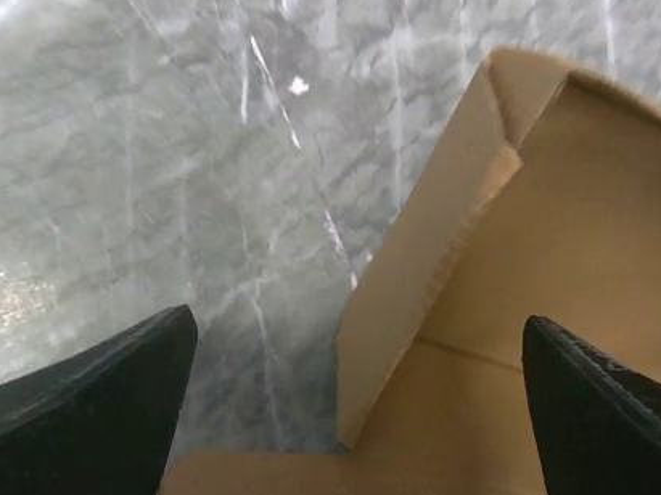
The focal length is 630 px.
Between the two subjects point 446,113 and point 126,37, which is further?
point 446,113

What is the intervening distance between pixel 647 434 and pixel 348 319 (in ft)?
0.403

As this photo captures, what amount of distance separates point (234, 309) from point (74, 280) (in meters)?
0.045

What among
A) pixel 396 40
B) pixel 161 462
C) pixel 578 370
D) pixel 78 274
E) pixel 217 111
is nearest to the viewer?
pixel 578 370

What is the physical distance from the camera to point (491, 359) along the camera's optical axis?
210 mm

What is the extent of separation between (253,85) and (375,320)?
0.295 ft

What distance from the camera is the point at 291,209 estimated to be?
0.204 metres

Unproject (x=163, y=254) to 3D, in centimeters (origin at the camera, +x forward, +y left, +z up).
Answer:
(18.9, 4.9, -0.2)

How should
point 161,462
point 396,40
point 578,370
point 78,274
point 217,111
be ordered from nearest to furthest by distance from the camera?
1. point 578,370
2. point 161,462
3. point 78,274
4. point 217,111
5. point 396,40

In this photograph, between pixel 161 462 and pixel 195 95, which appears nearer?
pixel 161 462

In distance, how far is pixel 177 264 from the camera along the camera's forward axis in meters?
0.190

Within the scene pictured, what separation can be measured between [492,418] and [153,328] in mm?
119

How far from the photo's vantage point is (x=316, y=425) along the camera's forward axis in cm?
19.5

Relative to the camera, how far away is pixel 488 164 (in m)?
0.118

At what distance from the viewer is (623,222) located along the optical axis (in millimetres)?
175

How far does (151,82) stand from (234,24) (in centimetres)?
3.4

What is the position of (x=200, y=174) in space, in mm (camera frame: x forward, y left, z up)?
(196, 39, 22)

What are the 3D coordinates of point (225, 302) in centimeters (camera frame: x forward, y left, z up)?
(19.2, 3.1, -1.7)

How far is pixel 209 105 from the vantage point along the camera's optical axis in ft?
0.658

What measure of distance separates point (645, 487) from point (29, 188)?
0.550 feet

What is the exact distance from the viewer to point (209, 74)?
0.202m

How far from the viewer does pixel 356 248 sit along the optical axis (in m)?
0.208

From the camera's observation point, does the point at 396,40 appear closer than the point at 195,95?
No
